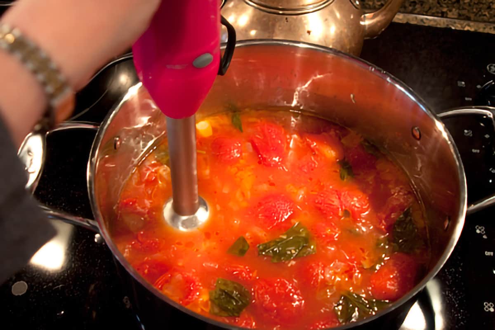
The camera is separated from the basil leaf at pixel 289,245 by 649 millimetres.
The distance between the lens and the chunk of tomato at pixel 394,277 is 637 millimetres.
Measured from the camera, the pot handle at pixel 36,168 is 676 millimetres away.
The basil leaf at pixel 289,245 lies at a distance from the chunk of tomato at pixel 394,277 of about 95 millimetres.
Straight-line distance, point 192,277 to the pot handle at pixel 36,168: 181 millimetres.
